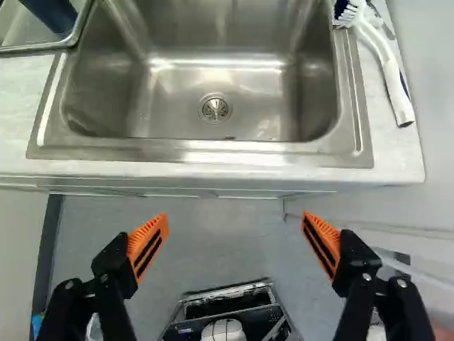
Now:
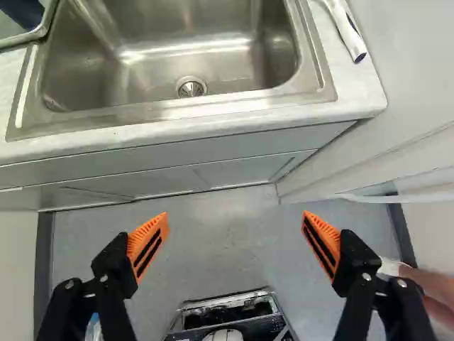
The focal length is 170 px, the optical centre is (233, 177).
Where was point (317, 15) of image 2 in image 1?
[366, 64]
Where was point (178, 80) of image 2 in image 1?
[204, 96]
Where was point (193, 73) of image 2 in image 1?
[220, 90]
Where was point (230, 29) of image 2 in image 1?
[266, 49]
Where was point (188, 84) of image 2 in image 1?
[213, 101]
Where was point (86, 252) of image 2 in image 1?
[91, 237]
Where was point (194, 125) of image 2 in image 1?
[216, 172]
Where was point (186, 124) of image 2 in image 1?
[209, 170]
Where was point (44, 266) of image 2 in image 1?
[50, 245]
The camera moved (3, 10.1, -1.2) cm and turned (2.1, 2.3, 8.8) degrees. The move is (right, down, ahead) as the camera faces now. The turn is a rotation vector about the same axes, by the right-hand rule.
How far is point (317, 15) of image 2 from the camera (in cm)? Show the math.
Same point in image 1: (366, 64)
Lens distortion: too large to triangulate
Depth by eye ~ 35.1 cm
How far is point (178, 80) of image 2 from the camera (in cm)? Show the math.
Same point in image 1: (204, 96)
Lens distortion: small
Corrected for the turn = (204, 96) rotated by (-2.1, -2.3, -8.8) degrees = (186, 109)
Shift in y = 109 - 80 = 29 px
Pixels from centre = 109 - 177 = -68 px
Depth = (focal length * move down - pixels from centre * move ahead) / shift = (170 * 10.1 - (-68) * (-1.2)) / 29 = (1717 - 81.6) / 29 = 1635.4 / 29 = 56.4 cm
